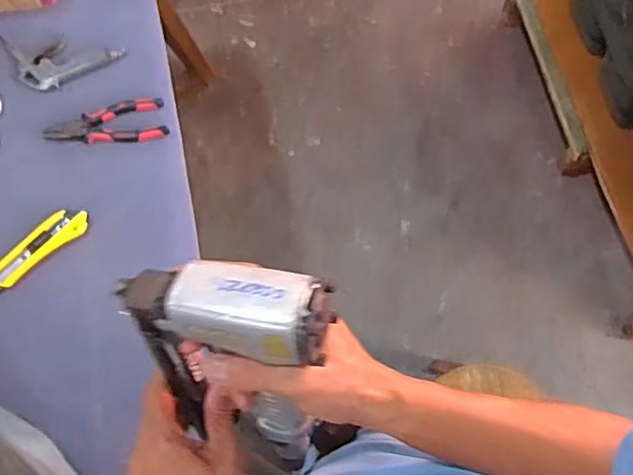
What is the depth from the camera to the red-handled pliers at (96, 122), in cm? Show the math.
Opposite edges: (44, 130), (162, 107)
Real size across the view ≈ 16.1 cm
Size in the image = √((162 − 44)² + (130 − 107)²) = 120 px
Focal length ≈ 580 px
Depth = focal length × real size ÷ size in the image = 580 × 16.1 ÷ 120 = 77.8 cm
